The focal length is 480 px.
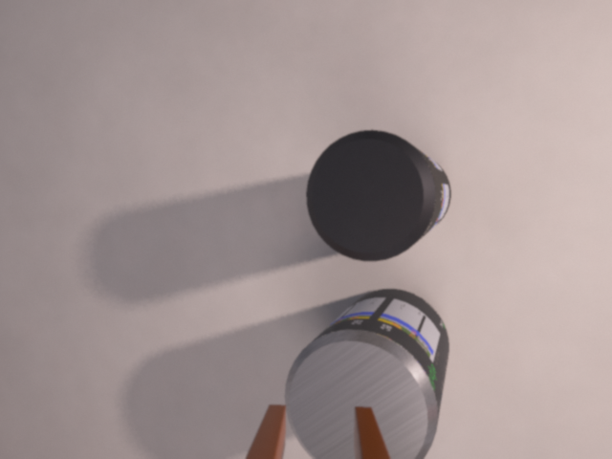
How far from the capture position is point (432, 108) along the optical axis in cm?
30.6

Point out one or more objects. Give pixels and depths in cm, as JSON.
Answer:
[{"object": "can", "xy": [373, 371], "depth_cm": 21.8}]

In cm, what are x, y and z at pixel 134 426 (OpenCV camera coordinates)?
(-14.2, 16.4, 40.5)

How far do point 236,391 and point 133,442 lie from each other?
0.367 feet

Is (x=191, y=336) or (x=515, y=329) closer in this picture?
(x=515, y=329)

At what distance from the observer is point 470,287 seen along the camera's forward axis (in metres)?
0.31

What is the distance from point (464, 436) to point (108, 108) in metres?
0.36

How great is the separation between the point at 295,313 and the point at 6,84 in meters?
0.32

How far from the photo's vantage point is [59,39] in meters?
0.40

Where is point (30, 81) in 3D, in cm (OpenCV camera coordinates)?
(-23.2, -12.5, 41.5)

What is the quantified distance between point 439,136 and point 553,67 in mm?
76

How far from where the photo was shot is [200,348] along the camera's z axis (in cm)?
37.8

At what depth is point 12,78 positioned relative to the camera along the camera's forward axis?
0.42 meters

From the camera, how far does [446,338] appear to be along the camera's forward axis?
296mm

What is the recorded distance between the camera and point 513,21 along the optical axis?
28.7cm

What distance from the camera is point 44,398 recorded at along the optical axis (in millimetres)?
436
